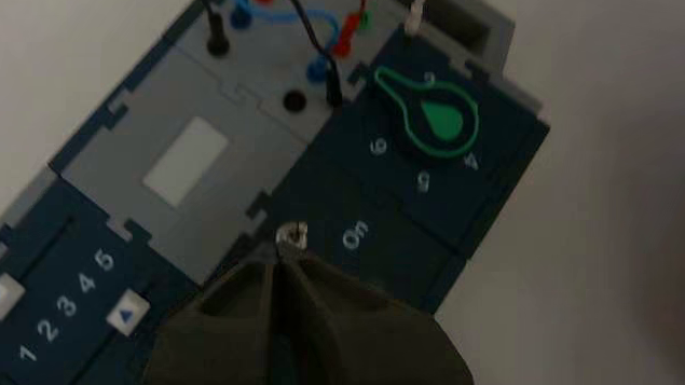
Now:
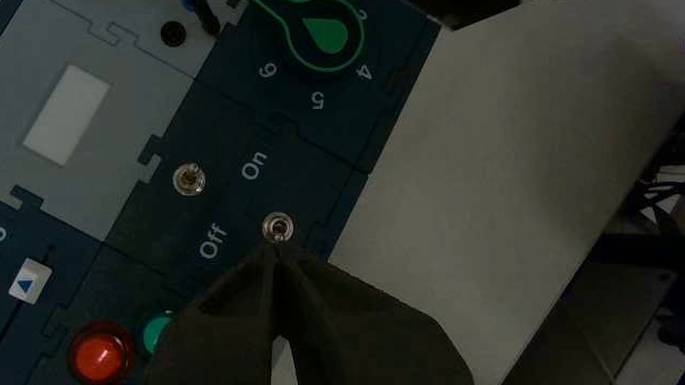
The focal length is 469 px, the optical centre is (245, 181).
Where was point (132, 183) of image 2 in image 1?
[236, 235]
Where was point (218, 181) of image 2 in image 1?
[318, 245]
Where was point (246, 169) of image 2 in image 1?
[347, 238]
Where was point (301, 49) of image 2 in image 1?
[417, 131]
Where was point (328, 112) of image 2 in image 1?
[432, 194]
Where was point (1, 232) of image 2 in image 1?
[109, 260]
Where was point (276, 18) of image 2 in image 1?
[396, 100]
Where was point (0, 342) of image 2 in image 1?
[88, 368]
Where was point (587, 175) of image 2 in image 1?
out of view
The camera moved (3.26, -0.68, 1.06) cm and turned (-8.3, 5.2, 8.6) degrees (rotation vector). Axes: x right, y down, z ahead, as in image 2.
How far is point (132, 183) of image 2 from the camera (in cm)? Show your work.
In image 1: (236, 235)
Lens distortion: small
Corrected for the turn = (236, 235) rotated by (8.3, -5.2, -8.6) degrees = (197, 171)
Shift in x = 197 − 132 = 65 px
Pixels from centre = 197 − 245 = -48 px
Depth = (focal length × move right − pixels from centre × move ahead) / shift = (469 × 3.26 − (-48) × 1.06) / 65 = (1528.94 − (-50.88)) / 65 = 1579.82 / 65 = 24.3 cm
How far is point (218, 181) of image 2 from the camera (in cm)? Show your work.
In image 1: (318, 245)
Lens distortion: small
Corrected for the turn = (318, 245) rotated by (8.3, -5.2, -8.6) degrees = (278, 168)
Shift in x = 278 − 218 = 60 px
Pixels from centre = 278 − 245 = 33 px
Depth = (focal length × move right − pixels from centre × move ahead) / shift = (469 × 3.26 − 33 × 1.06) / 60 = (1528.94 − 34.98) / 60 = 1493.96 / 60 = 24.9 cm
